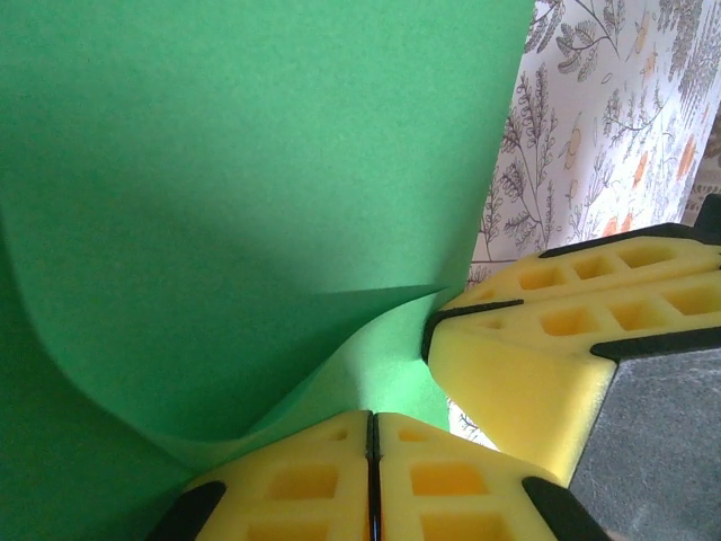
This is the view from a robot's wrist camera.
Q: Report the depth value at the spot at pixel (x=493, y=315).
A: Approx. 98 millimetres.
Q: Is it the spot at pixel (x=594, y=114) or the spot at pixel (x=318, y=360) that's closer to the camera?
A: The spot at pixel (x=318, y=360).
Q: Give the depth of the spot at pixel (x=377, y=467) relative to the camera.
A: Approx. 69 millimetres.
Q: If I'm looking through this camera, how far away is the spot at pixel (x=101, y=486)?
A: Approx. 54 millimetres.
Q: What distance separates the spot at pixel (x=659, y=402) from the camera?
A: Approx. 75 millimetres.
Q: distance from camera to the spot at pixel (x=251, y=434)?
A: Approx. 71 millimetres.
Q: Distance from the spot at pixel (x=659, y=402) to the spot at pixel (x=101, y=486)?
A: Approx. 86 millimetres.
